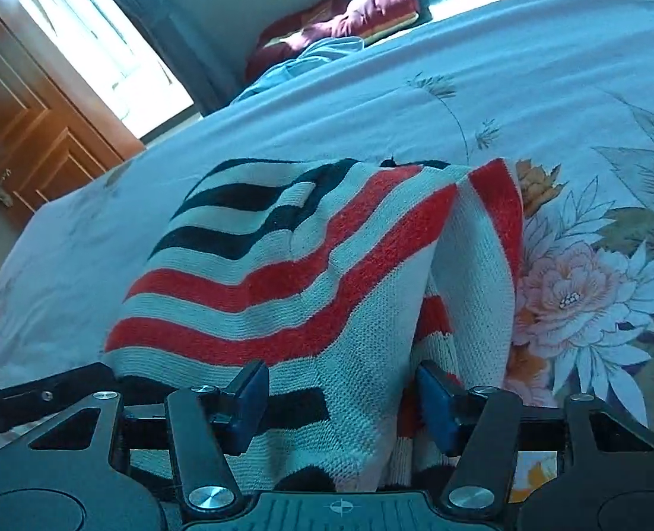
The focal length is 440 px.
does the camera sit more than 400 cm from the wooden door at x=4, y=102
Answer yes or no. no
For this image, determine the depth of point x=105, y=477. roughly 5.7 cm
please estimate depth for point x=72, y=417 roughly 7.6 cm
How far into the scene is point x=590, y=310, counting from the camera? roughly 16.2 cm
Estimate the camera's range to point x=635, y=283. roughly 15.5 cm
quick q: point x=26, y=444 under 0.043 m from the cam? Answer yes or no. no
